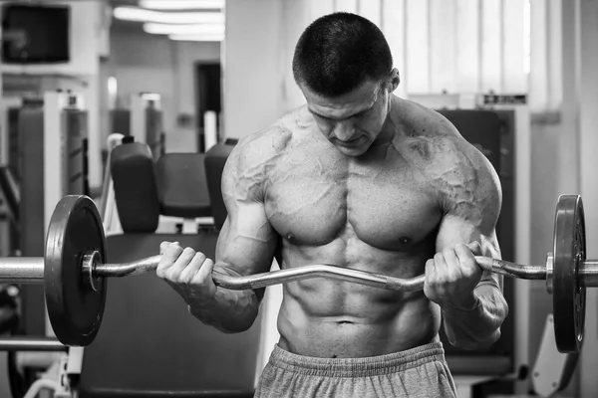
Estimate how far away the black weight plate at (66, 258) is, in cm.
191.9
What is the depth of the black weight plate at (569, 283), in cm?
170.1
